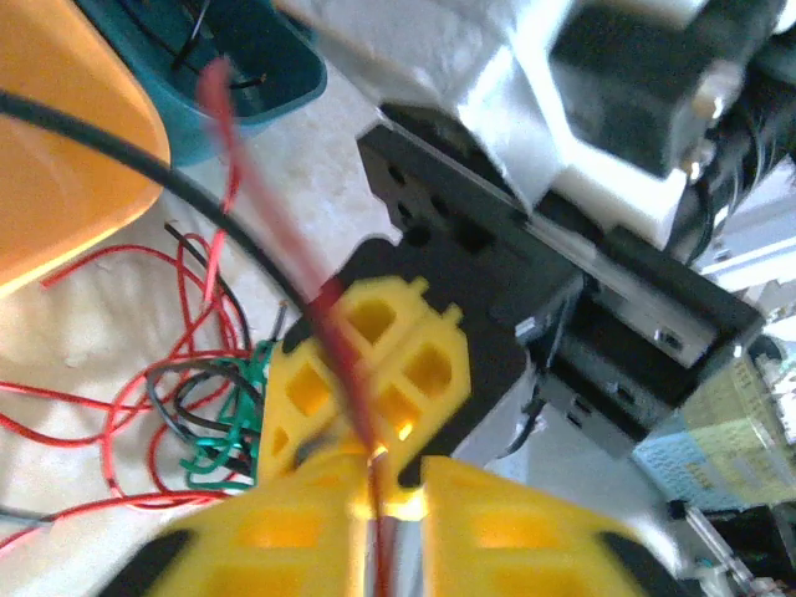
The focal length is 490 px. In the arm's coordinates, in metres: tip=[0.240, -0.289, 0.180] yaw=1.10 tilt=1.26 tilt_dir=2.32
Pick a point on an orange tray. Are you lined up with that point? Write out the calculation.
Orange tray: pixel (65, 195)
Going straight down, the gripper lands at: (76, 570)
Offset right in the image ≈ -0.065 m
Offset up in the image ≈ 0.150 m
Image right, in the arm's axes = (cos(yaw), sin(yaw)) = (cos(1.10), sin(1.10)) = (0.454, 0.891)
Image up, in the arm's axes = (-sin(yaw), cos(yaw)) = (-0.891, 0.454)
Move = offset right × image right + offset up × image up = -0.065 × (0.454, 0.891) + 0.150 × (-0.891, 0.454) = (-0.163, 0.010) m
Target = tip + move = (0.240, -0.289) + (-0.163, 0.010) = (0.077, -0.279) m
Distance to move = √((-0.163)² + 0.010²) = 0.163 m
Lined up (within 0.02 m)? 0.163 ≥ 0.02, so no
